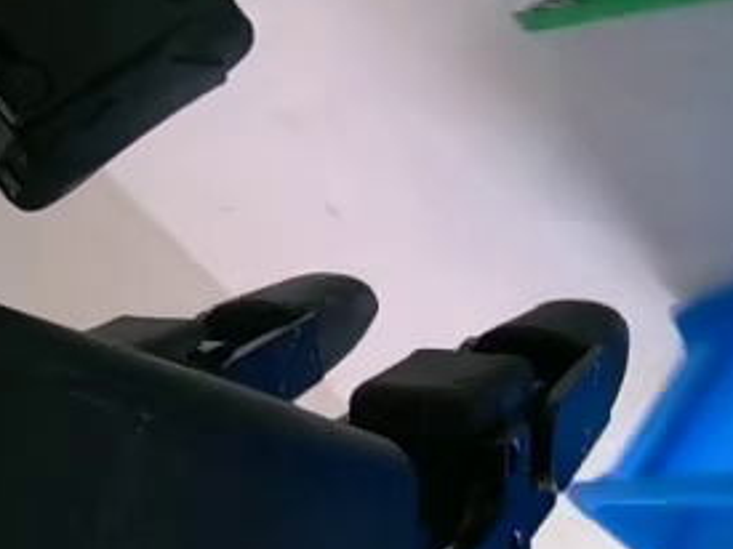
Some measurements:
(1) Estimate how far from the lens the spot at pixel column 537, row 270 is. Reply in plain English.
Solution: Estimated at 0.367 metres.
(2) What is the distance between the camera and the spot at pixel column 705, row 94? Reply in plain English.
Solution: 0.256 metres or so.
(3) Work out how far the spot at pixel column 699, row 147 is from the spot at pixel column 587, row 275. Reply in plain English.
Solution: roughly 0.086 metres
(4) distance from camera to the spot at pixel column 657, row 75? Reply in plain English.
Solution: It's 0.260 metres away.
(5) Can you tell me whether the spot at pixel column 622, row 259 or the spot at pixel column 699, row 147 is closer to the camera? Reply in plain English.
Solution: It's the spot at pixel column 699, row 147.
